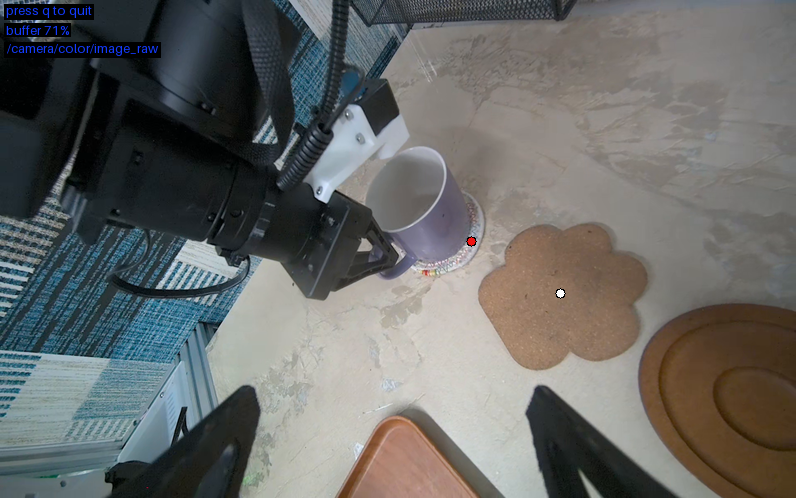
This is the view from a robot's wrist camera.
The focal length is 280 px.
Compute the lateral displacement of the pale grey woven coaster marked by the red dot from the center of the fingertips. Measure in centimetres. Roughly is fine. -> Around 9 centimeters right.
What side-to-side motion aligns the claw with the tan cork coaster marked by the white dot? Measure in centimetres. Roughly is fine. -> For the tan cork coaster marked by the white dot: 14 centimeters right.
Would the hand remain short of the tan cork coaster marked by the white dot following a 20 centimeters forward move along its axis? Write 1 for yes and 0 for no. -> 0
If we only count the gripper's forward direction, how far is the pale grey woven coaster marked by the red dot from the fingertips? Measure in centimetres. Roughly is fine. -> 21 centimeters more.
